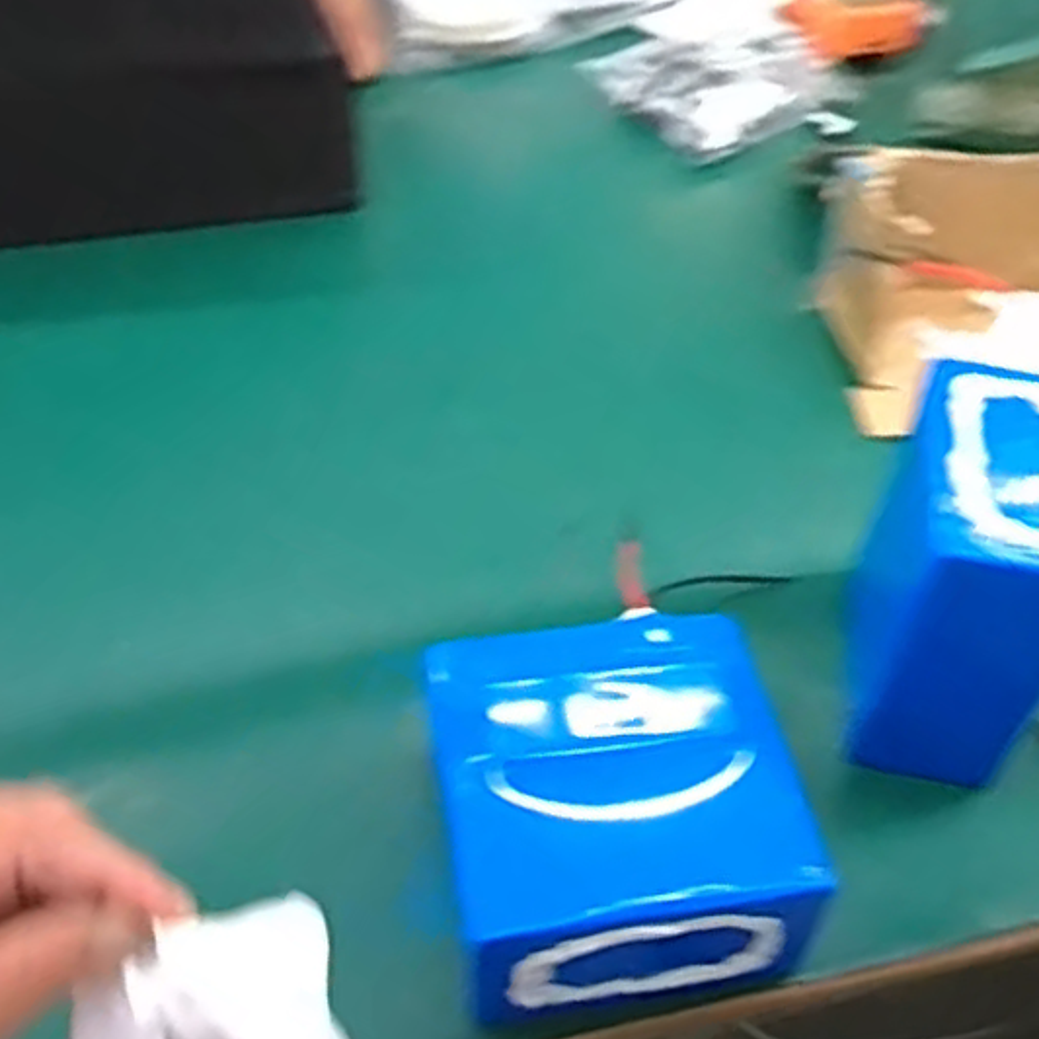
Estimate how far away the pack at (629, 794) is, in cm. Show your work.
Edges: (610, 618), (670, 1000)
Actual size ≈ 16.8 cm
Size in the image = √((670 - 610)² + (1000 - 618)²) = 387 px
Focal length ≈ 1160 px
Depth = focal length × actual size / size in the image = 1160 × 16.8 / 387 = 50.4 cm
